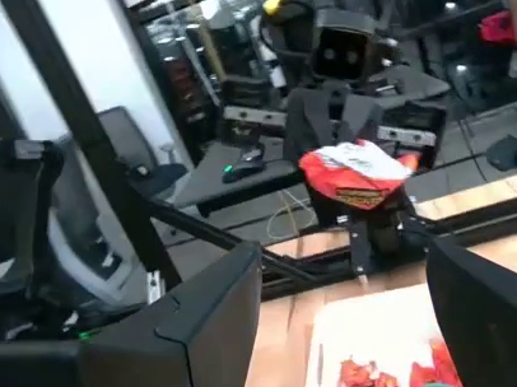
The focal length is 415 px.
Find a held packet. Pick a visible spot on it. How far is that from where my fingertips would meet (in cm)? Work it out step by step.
Where the fingertips would meet: pixel (350, 256), depth ≈ 10.9 cm
Held packet: pixel (357, 175), depth ≈ 28.5 cm
Ahead = object depth - fingertip depth = 28.5 - 10.9 = 17.6 cm
Right of the fingertips ≈ 2.1 cm
Down from the fingertips ≈ -2.6 cm
Total distance = √(ahead² + right² + down²) = √(17.6² + 2.1² + (-2.6)²) = 17.9 cm
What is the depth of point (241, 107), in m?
0.340
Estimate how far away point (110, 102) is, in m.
3.265
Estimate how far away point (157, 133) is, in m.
3.449
